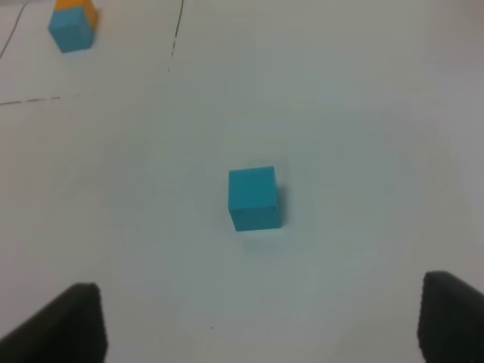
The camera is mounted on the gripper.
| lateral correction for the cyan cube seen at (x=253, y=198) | Right. |
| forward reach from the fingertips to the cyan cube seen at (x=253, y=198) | 0.251 meters. |
